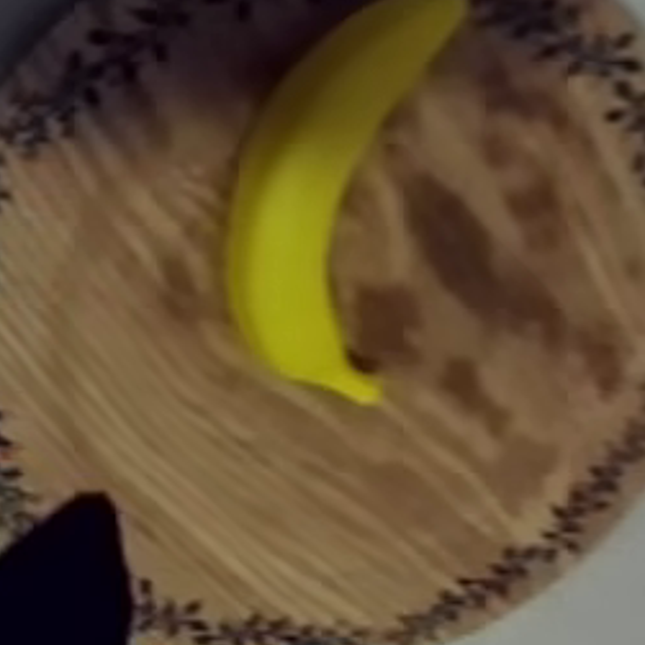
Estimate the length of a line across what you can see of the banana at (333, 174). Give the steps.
Physical span ≈ 12.1 cm
Opposite edges: (288, 378), (371, 4)
Apparent span = √((371 − 288)² + (378 − 4)²) = 383 px
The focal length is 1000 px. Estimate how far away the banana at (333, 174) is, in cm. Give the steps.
Distance = focal length × physical span / apparent span = 1000 × 12.1 / 383 = 31.6 cm
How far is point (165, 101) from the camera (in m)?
0.29
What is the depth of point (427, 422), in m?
0.38
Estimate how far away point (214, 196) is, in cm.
31.4
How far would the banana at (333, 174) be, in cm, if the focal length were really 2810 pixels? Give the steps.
Distance = focal length × physical span / apparent span = 2810 × 12.1 / 383 = 88.8 cm
